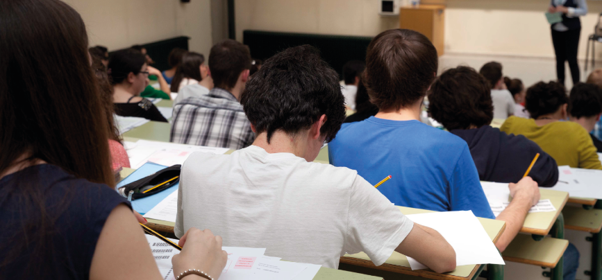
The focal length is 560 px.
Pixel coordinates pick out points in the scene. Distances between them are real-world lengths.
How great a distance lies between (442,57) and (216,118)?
608 centimetres

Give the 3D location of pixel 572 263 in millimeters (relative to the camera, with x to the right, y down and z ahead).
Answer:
(1173, 533, 2446)

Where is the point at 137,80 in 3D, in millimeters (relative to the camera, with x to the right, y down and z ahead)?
(-1043, -379, 3553)

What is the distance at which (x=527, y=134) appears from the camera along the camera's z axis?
2.74 meters

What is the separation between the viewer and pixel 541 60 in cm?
788

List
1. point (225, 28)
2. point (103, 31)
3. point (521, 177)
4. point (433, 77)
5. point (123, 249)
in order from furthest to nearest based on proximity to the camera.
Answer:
1. point (225, 28)
2. point (103, 31)
3. point (521, 177)
4. point (433, 77)
5. point (123, 249)

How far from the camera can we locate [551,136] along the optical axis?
2638 millimetres

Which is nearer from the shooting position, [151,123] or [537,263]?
[537,263]

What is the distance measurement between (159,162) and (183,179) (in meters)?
1.14

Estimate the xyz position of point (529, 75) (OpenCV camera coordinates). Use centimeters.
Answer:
(303, -86, 752)

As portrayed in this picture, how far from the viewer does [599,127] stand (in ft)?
11.5

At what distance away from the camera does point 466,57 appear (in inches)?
322

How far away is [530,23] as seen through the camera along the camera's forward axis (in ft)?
25.8

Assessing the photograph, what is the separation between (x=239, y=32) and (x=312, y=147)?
8.18 m

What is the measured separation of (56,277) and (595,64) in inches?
323

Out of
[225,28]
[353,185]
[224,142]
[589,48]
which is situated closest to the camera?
[353,185]

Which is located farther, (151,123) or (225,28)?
(225,28)

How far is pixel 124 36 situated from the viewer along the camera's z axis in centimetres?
680

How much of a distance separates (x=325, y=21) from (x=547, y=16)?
328cm

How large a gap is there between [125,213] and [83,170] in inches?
5.0

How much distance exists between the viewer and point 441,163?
1.60 meters

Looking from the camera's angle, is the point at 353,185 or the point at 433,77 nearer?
the point at 353,185

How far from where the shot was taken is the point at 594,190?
2179mm
